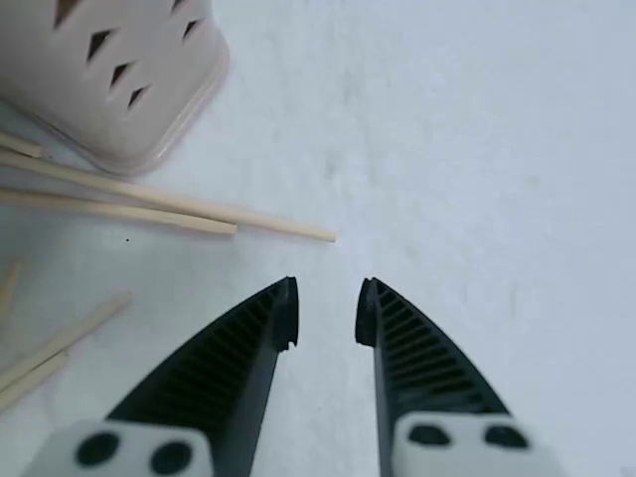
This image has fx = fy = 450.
1. Which is farther out, the spot at pixel x=575, y=18 or the spot at pixel x=85, y=254?
spot at pixel x=575, y=18
2. I want to know how far the spot at pixel x=304, y=199 is from the camera. (in centimeters) Just the number.
19.1
3. Which has the lower depth value, the spot at pixel x=236, y=294 or the spot at pixel x=500, y=55?
spot at pixel x=236, y=294
